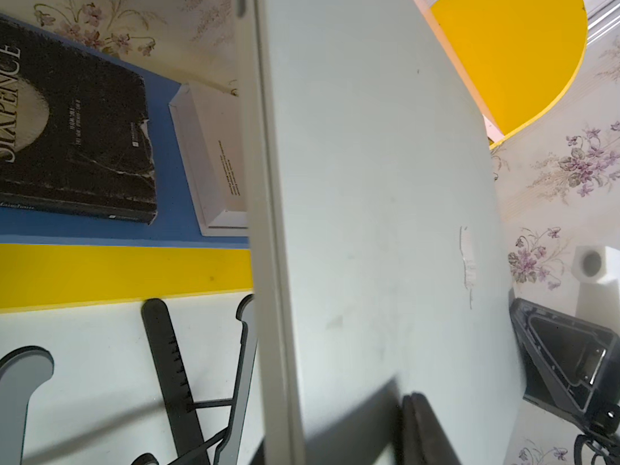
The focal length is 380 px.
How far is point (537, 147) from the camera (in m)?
0.80
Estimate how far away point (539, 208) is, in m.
0.79
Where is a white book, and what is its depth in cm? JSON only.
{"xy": [205, 109], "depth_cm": 40.6}
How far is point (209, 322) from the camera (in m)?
0.50
